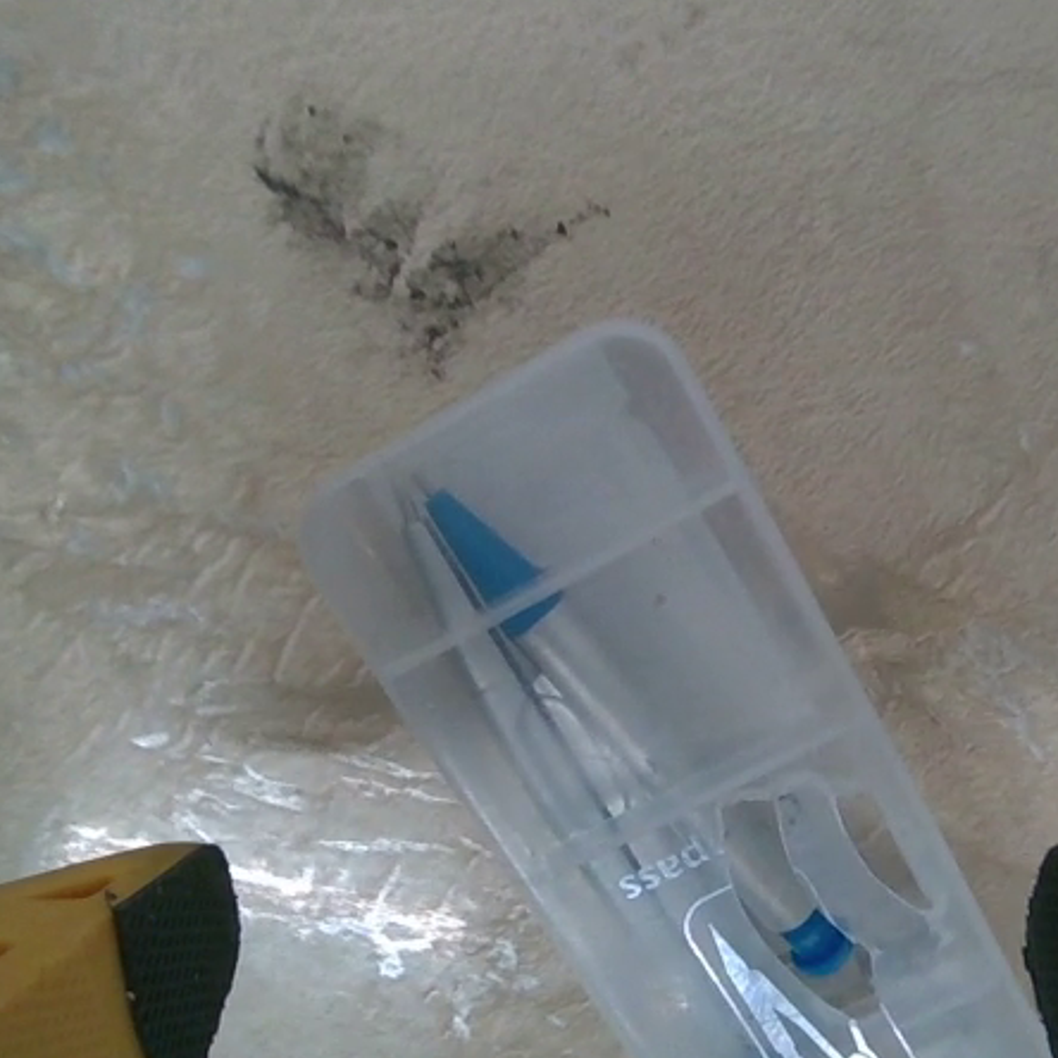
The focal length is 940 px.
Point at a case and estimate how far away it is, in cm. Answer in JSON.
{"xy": [630, 747], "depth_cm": 11.0}
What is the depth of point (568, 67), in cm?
9.3
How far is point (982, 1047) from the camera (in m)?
0.120
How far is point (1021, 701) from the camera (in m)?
0.109
